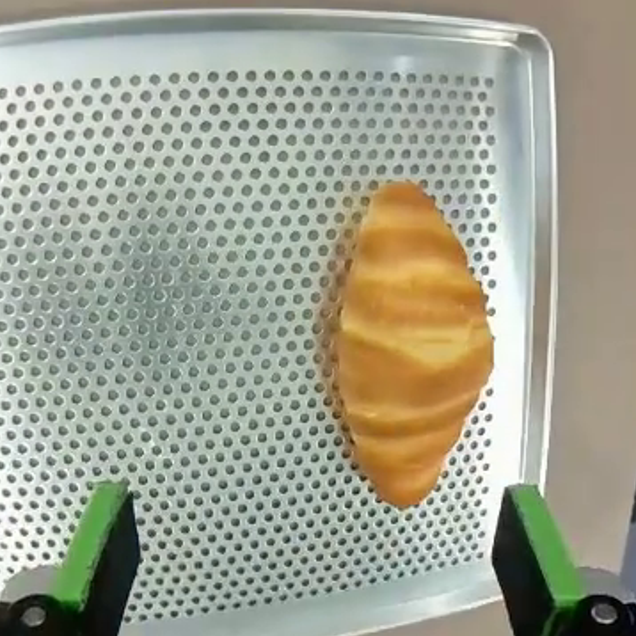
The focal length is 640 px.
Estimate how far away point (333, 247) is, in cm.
28.3
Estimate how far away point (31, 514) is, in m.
0.271
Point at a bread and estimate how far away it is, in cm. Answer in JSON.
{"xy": [413, 340], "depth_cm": 25.0}
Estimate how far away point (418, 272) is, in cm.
25.3
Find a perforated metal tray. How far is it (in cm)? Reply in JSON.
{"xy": [13, 322], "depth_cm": 25.4}
